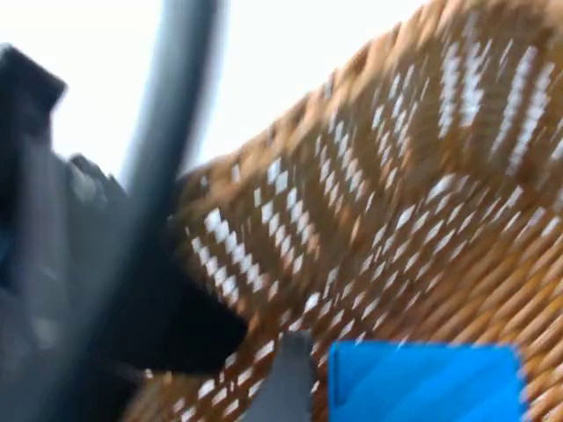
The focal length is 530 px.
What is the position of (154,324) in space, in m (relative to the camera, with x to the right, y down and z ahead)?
(-0.035, 0.028, 0.150)

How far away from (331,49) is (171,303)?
1.277ft

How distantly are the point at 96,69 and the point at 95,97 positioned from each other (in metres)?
0.034

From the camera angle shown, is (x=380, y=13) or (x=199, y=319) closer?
(x=199, y=319)

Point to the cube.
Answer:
(427, 383)

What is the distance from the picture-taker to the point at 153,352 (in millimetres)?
155

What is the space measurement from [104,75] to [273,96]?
0.506ft

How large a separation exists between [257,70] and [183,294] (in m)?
0.364

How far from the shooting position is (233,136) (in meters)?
0.448

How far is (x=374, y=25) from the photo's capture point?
1.631 ft

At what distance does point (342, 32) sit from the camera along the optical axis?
49.6 centimetres

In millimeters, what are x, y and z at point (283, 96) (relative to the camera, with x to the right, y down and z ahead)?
(3, -113, 465)

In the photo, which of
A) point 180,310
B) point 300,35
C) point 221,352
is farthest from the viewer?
point 300,35

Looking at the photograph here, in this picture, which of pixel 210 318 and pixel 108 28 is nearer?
pixel 210 318

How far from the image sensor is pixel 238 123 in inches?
17.90

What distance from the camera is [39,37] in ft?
1.675

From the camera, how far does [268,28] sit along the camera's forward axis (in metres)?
0.502

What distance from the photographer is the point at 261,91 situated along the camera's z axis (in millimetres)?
469
